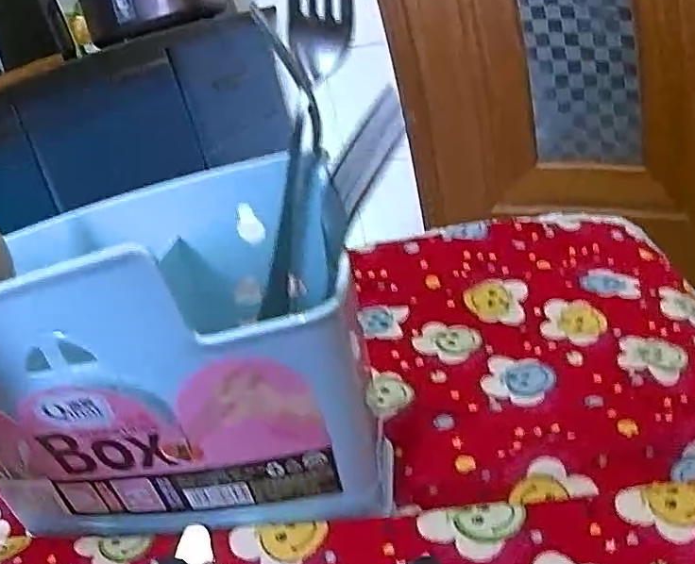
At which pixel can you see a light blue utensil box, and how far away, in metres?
(142, 375), 0.178 metres

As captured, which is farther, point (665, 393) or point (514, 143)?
point (514, 143)

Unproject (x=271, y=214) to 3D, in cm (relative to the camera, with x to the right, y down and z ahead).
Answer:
(-2.8, -2.6, 21.8)

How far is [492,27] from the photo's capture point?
1164 mm

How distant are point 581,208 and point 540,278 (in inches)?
41.51

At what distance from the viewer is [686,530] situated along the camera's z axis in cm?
16.8

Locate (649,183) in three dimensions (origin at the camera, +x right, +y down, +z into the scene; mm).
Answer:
(688, -262, 1201)

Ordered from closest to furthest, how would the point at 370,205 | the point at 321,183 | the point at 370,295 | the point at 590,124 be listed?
the point at 321,183
the point at 370,295
the point at 590,124
the point at 370,205

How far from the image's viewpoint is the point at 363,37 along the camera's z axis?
1.297 meters

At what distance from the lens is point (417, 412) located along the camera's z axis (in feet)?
0.916

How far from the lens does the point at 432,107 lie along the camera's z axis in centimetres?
130.5

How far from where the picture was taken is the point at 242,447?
0.640ft

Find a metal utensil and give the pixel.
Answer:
(192, 546)

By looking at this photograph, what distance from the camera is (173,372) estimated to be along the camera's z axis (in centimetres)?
17.8

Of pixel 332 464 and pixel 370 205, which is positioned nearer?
pixel 332 464

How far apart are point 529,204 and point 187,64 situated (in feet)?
2.683

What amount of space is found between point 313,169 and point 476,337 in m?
0.171

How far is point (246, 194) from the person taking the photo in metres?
0.216

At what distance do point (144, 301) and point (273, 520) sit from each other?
0.346 ft
